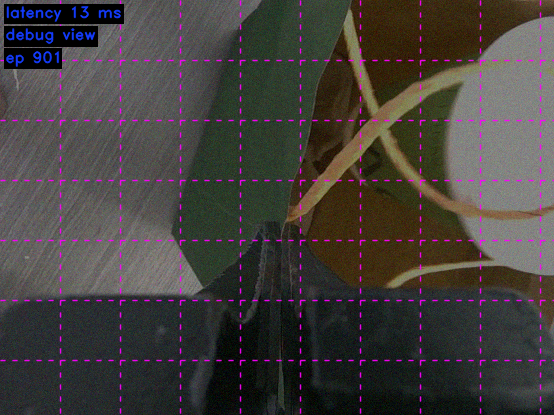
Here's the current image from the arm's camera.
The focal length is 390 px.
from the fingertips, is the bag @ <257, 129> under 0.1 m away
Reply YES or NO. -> YES.
